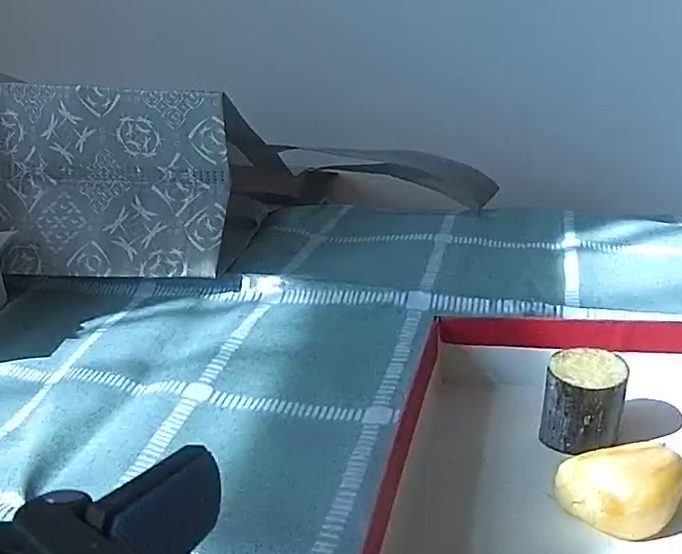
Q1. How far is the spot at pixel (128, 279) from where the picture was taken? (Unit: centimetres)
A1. 48.2 cm.

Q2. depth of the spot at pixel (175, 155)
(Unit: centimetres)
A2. 46.1 cm.

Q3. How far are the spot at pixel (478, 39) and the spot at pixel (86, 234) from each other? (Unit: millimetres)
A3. 400 mm.

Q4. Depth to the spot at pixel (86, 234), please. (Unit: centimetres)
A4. 47.0 cm.

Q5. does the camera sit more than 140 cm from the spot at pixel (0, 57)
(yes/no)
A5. No.

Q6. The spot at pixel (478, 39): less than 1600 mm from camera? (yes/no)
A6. Yes.

